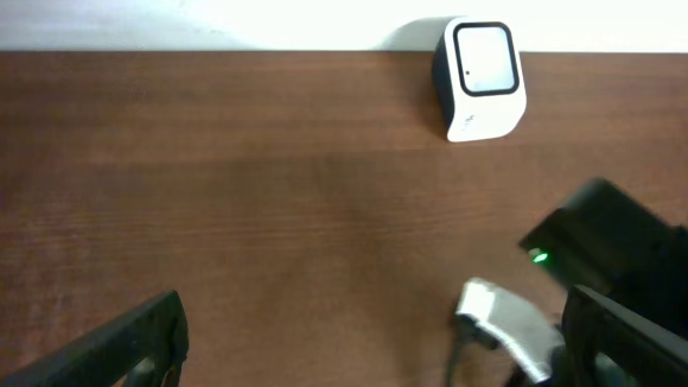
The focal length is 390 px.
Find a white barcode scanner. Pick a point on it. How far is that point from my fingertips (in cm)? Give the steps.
Where the fingertips would meet: pixel (374, 311), depth ~ 9.5 cm
White barcode scanner: pixel (477, 74), depth ~ 44.2 cm
Forward = object depth - fingertip depth = 44.2 - 9.5 = 34.7 cm
Right of the fingertips ~ 11.5 cm
Down from the fingertips ~ -14.9 cm
Straight-line distance = sqrt(forward**2 + right**2 + down**2) = sqrt(34.7**2 + 11.5**2 + (-14.9)**2) = 39.5 cm
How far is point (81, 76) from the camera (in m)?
0.44
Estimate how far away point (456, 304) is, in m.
0.40
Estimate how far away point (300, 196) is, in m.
0.42
